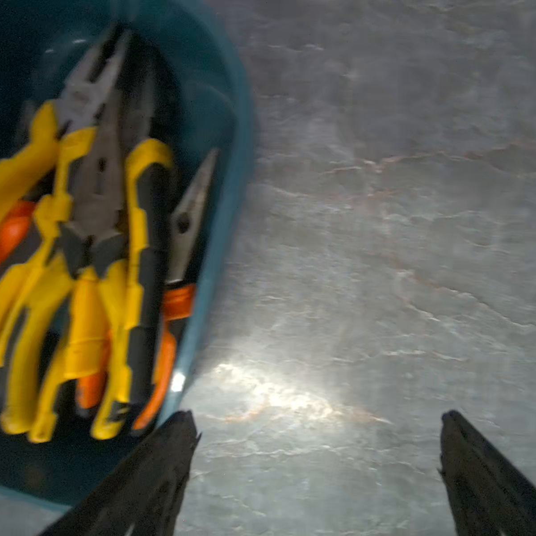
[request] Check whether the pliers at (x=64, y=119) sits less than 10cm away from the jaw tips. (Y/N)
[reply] N
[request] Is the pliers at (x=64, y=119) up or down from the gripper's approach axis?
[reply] up
